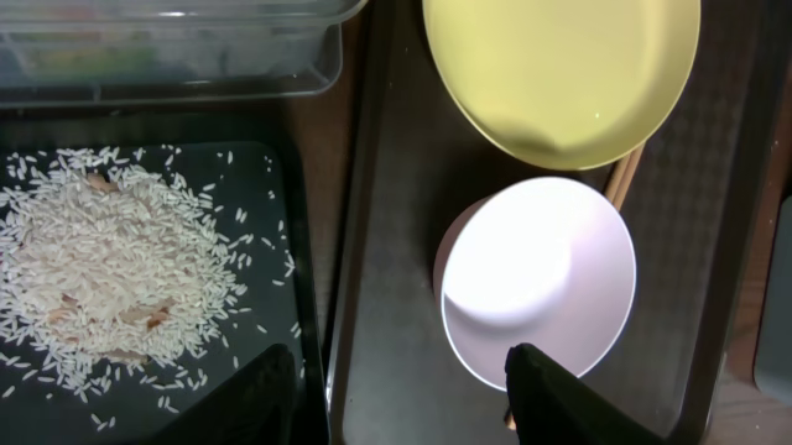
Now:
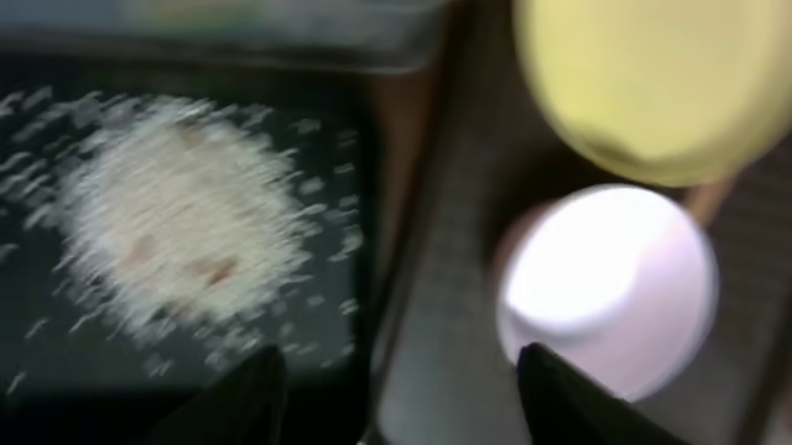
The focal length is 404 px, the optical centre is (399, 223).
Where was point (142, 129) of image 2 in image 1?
[44, 187]
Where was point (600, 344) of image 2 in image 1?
[548, 329]
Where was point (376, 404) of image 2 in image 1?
[338, 423]
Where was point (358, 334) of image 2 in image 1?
[306, 358]
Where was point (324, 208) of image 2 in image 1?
[252, 238]
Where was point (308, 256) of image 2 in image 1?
[245, 288]
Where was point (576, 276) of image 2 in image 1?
[515, 268]
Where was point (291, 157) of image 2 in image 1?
[209, 193]
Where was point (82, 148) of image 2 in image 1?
out of view
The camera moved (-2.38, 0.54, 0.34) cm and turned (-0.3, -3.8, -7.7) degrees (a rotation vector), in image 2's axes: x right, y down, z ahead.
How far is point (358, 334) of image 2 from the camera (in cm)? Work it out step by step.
In image 1: (306, 358)
Lens distortion: small
Without the rotation = (306, 358) rotated by (0.3, 3.8, 7.7) degrees = (317, 342)
Disparity in x = 317 − 358 = -41 px
Pixels from centre = 317 − 399 = -82 px
Depth = (focal length × move right − pixels from centre × move ahead) / disparity = (404 × (-2.38) − (-82) × 0.34) / (-41) = (-961.52 − (-27.88)) / (-41) = -933.64 / (-41) = 22.8 cm
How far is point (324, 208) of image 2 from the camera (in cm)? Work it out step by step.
In image 1: (252, 238)
Lens distortion: small
Without the rotation = (252, 238) rotated by (0.3, 3.8, 7.7) degrees = (281, 218)
Disparity in x = 281 − 324 = -43 px
Pixels from centre = 281 − 399 = -118 px
Depth = (focal length × move right − pixels from centre × move ahead) / disparity = (404 × (-2.38) − (-118) × 0.34) / (-43) = (-961.52 − (-40.12)) / (-43) = -921.4 / (-43) = 21.4 cm
